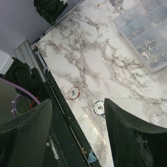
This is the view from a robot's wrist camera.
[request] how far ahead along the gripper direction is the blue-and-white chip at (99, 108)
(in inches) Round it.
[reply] Approximately 4 inches.
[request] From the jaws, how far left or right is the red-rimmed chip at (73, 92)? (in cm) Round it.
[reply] 2 centimeters left.
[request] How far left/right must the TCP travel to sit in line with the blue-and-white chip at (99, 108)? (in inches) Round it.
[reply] 2 inches right.
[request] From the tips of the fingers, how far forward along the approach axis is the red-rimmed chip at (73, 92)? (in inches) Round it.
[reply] Approximately 6 inches.
